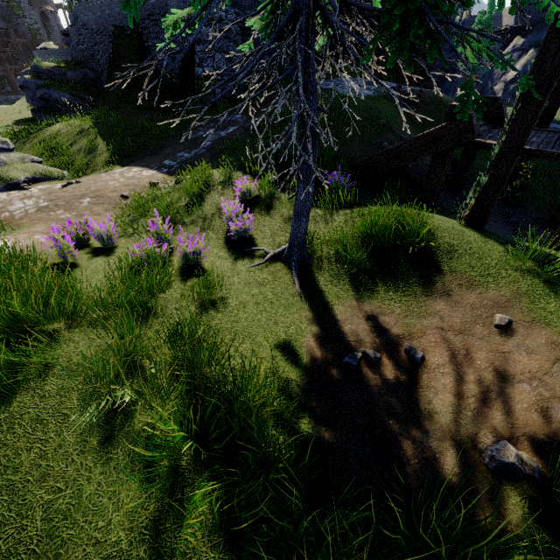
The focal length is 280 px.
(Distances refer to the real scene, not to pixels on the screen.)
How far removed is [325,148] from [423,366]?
7.36 meters

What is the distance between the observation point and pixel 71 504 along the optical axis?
2156 mm

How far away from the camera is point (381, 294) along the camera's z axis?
441 centimetres

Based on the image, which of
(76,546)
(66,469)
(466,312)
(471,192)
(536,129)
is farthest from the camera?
(536,129)

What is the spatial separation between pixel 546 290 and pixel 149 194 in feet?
30.0

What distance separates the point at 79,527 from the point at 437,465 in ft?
9.53

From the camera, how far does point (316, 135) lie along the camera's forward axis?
3.98m

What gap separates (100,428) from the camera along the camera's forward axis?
2570 mm

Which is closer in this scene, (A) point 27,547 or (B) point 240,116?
(A) point 27,547

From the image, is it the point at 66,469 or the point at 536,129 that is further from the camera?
the point at 536,129

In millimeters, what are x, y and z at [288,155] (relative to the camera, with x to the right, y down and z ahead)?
(242, -3625, 8141)

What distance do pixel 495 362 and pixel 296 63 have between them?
13.5ft

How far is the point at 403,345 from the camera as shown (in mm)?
3760

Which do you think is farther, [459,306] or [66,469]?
[459,306]

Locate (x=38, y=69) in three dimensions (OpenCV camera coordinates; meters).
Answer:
(-19.28, -16.77, 22.31)

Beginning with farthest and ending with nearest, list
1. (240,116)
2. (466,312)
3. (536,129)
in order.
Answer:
1. (240,116)
2. (536,129)
3. (466,312)

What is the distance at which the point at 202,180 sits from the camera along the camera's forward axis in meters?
7.99

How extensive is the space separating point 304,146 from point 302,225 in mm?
1255

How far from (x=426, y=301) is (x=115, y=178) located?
1084 cm

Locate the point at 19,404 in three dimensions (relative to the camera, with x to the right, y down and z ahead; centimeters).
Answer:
(-247, 118, 266)

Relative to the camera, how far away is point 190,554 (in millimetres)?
1952

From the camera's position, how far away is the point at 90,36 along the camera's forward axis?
21.6m

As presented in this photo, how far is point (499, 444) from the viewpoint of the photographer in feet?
8.31
